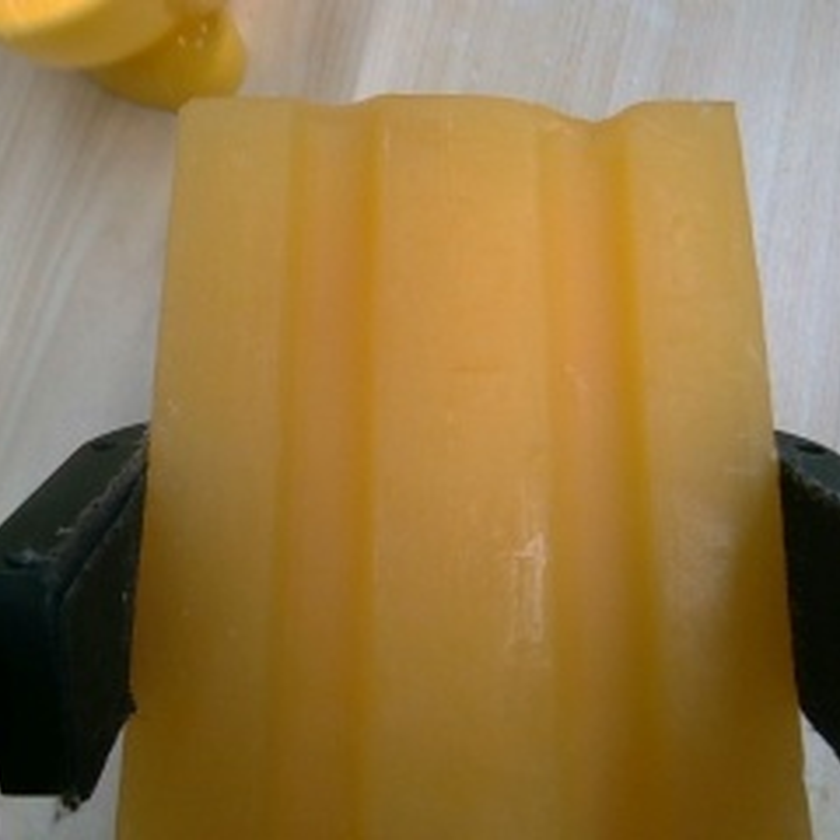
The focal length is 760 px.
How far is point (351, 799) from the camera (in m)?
0.074
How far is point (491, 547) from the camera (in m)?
0.078
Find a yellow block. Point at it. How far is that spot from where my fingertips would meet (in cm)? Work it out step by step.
Where the fingertips would meet: pixel (443, 470), depth ≈ 11.4 cm
Yellow block: pixel (463, 621), depth ≈ 7.7 cm
Ahead = object depth − fingertip depth = 7.7 − 11.4 = -3.7 cm
Right of the fingertips ≈ -0.1 cm
Down from the fingertips ≈ 1.3 cm
Straight-line distance = √(ahead² + right² + down²) = √((-3.7)² + (-0.1)² + 1.3²) = 3.9 cm
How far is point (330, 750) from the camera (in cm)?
7.5
